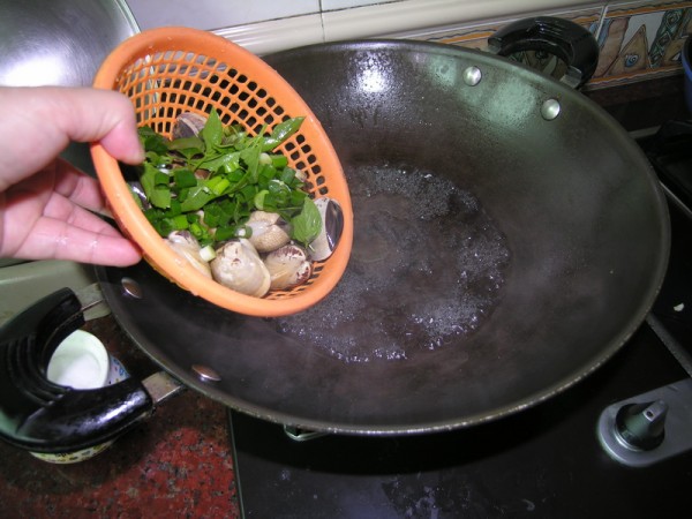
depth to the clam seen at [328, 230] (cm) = 49
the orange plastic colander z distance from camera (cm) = 51
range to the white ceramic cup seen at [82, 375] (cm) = 49
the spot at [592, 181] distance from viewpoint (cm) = 51
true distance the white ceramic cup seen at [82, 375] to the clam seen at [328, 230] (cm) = 19
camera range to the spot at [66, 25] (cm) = 53
